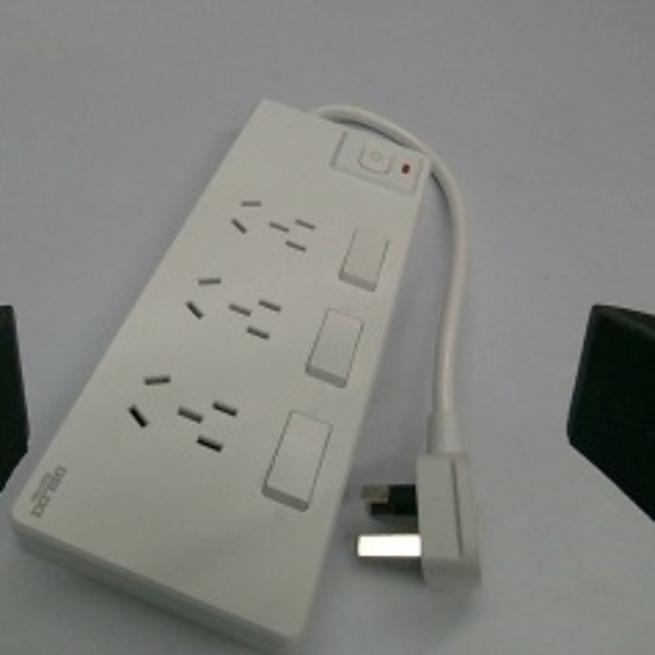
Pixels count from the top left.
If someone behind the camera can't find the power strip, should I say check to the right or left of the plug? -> left
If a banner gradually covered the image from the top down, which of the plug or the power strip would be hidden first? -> the power strip
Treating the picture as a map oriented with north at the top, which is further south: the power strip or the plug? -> the plug
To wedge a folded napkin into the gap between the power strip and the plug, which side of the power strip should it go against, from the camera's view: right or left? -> right
